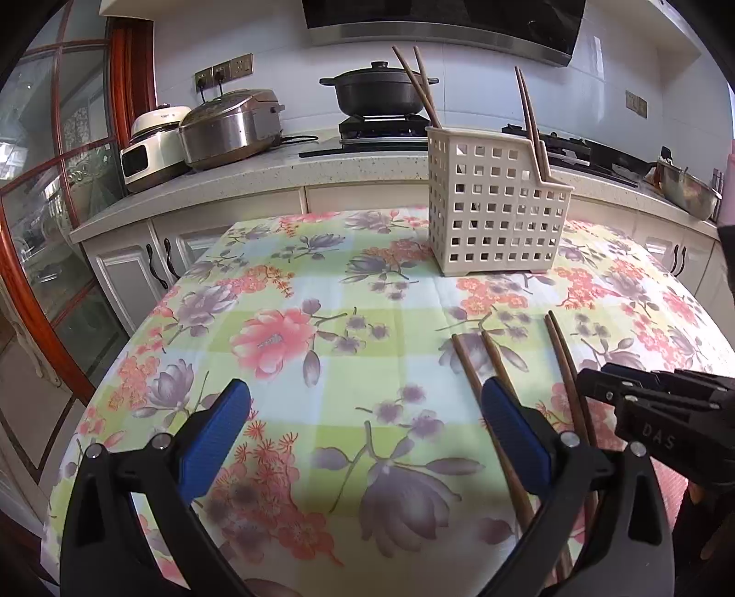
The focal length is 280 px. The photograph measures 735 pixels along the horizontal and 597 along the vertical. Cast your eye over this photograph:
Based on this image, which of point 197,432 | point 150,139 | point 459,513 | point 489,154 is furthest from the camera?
point 150,139

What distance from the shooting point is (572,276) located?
278 mm

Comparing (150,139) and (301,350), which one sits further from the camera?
(150,139)

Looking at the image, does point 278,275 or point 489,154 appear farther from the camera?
point 278,275

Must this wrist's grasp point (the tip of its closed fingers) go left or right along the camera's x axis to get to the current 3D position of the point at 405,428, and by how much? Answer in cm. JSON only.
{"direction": "right", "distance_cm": 2.4}

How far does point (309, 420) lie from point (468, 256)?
8.42 inches

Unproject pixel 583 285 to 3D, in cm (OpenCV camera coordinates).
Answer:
(25.5, -2.0, 26.2)

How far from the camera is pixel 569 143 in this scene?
50.7cm

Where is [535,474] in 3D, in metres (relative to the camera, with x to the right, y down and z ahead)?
(0.050, 0.051, 0.061)

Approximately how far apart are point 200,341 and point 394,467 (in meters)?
0.200

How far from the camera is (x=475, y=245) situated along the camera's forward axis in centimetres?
26.3

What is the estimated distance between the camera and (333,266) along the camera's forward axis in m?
0.321

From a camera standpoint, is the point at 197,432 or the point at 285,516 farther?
the point at 285,516

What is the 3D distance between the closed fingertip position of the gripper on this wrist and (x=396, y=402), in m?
0.056

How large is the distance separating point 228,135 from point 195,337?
0.580 m

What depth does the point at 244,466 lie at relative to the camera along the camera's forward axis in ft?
0.454

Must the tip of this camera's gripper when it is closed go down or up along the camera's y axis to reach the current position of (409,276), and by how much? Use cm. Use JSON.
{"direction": "up", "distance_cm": 6.2}

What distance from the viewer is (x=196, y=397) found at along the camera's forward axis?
0.179m

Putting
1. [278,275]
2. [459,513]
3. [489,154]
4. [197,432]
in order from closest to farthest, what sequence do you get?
[197,432] → [459,513] → [489,154] → [278,275]

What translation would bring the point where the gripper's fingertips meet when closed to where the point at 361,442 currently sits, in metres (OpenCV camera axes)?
(-0.003, 0.048, 0.022)

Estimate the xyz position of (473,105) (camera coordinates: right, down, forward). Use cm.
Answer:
(37.8, -69.4, 77.3)

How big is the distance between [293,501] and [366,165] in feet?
1.396

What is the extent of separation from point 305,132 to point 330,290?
33.51 inches

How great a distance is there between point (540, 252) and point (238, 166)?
1.920 feet

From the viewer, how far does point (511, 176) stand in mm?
218

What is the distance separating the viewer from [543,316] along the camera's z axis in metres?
0.227

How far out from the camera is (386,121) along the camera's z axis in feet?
1.806
